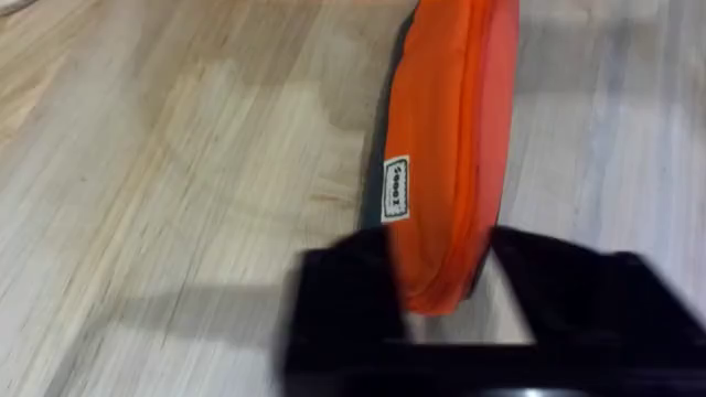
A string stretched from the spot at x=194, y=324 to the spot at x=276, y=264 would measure 2 inches.
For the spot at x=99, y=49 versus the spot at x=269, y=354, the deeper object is the spot at x=99, y=49.
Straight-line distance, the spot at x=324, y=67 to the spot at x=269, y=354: 8 inches.
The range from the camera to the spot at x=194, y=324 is 9 inches.
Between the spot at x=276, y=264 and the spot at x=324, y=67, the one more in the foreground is the spot at x=276, y=264.
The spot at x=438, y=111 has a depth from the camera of 8 inches.
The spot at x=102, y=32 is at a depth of 11 inches.
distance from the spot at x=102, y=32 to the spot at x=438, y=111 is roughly 9 inches
